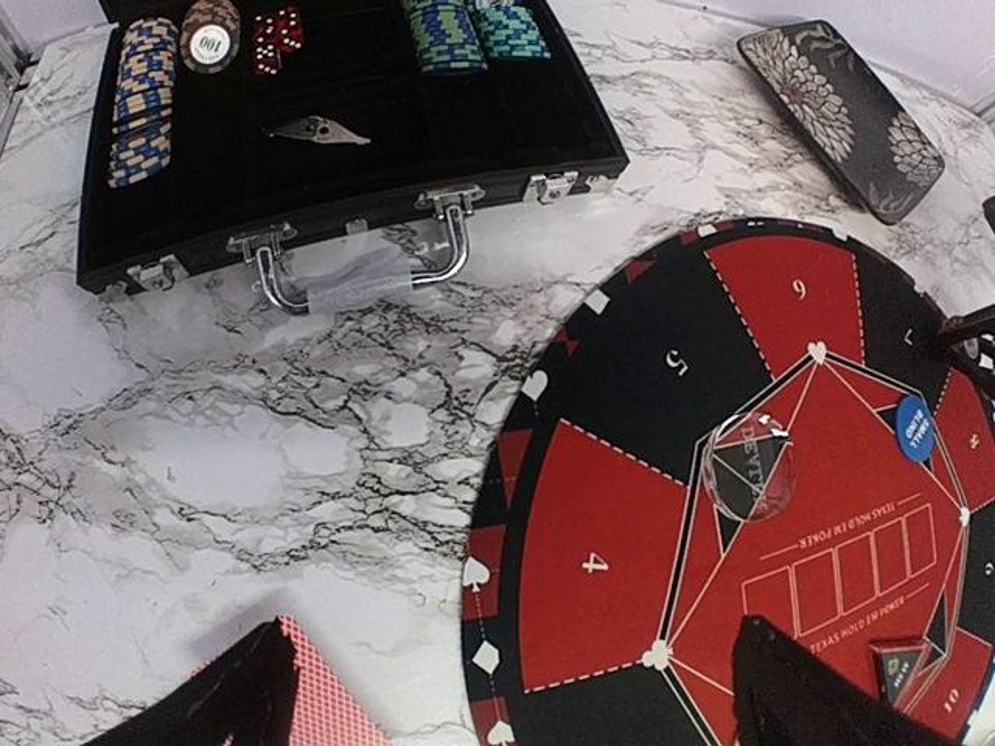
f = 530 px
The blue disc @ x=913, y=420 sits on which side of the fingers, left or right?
The answer is right.
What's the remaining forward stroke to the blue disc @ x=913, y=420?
Looks like 201mm.
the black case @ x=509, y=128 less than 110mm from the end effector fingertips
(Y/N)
N
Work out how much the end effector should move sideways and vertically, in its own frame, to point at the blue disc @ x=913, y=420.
Go 292mm right and 63mm down.
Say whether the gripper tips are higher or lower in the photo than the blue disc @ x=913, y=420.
In the photo, the gripper tips appear lower than the blue disc @ x=913, y=420.
